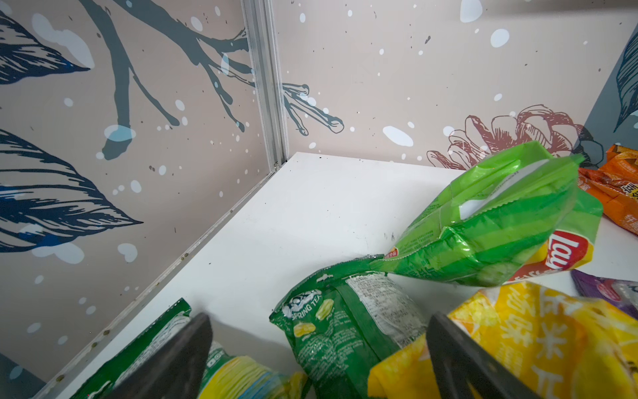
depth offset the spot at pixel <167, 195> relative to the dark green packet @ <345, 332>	6.3 inches
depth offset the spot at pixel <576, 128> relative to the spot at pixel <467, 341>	11.3 inches
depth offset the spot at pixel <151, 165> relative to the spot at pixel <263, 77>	-6.4 inches
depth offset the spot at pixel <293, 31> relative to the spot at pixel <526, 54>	3.4 inches
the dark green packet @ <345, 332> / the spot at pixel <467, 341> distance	3.9 inches
